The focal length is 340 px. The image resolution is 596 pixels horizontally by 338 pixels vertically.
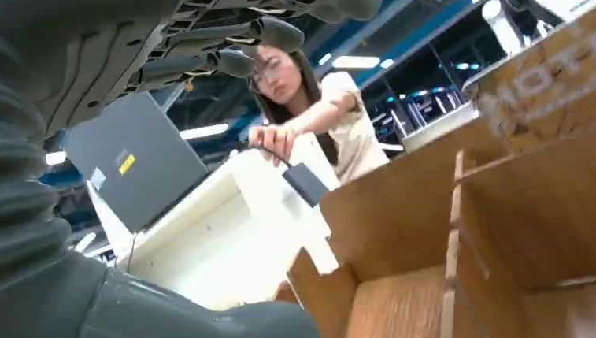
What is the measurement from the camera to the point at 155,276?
104.7 cm

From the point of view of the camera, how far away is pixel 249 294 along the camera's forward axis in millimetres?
669

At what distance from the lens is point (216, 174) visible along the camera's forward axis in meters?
0.510

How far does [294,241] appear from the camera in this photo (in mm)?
492
